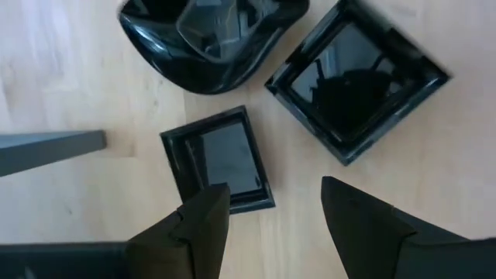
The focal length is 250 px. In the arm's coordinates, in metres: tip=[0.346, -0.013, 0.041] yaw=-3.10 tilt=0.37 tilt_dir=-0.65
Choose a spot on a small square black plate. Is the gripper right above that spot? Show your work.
Small square black plate: pixel (211, 146)
Spot straight below the gripper: (289, 162)
Error right in the image ≈ -0.054 m
Error up in the image ≈ 0.009 m
Image right, in the arm's axes = (cos(yaw), sin(yaw)) = (cos(-3.10), sin(-3.10)) = (-0.999, -0.042)
Image up, in the arm's axes = (-sin(yaw), cos(yaw)) = (0.042, -0.999)
Move = error right · image right + error up · image up = -0.054 · (-0.999, -0.042) + 0.009 · (0.042, -0.999) = (0.054, -0.007) m
Goal = tip + move = (0.346, -0.013) + (0.054, -0.007) = (0.400, -0.020) m
Length of the move = √(0.054² + (-0.007)²) = 0.054 m
Lined up (within 0.02 m)? 0.054 ≥ 0.02, so no
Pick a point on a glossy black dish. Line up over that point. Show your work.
Glossy black dish: pixel (205, 39)
Spot straight below the gripper: (289, 162)
Error right in the image ≈ -0.049 m
Error up in the image ≈ 0.075 m
Image right, in the arm's axes = (cos(yaw), sin(yaw)) = (cos(-3.10), sin(-3.10)) = (-0.999, -0.042)
Image up, in the arm's axes = (-sin(yaw), cos(yaw)) = (0.042, -0.999)
Move = error right · image right + error up · image up = -0.049 · (-0.999, -0.042) + 0.075 · (0.042, -0.999) = (0.052, -0.073) m
Goal = tip + move = (0.346, -0.013) + (0.052, -0.073) = (0.398, -0.086) m
Length of the move = √(0.052² + (-0.073)²) = 0.090 m
Lined up already (within 0.02 m)? 0.090 ≥ 0.02, so no
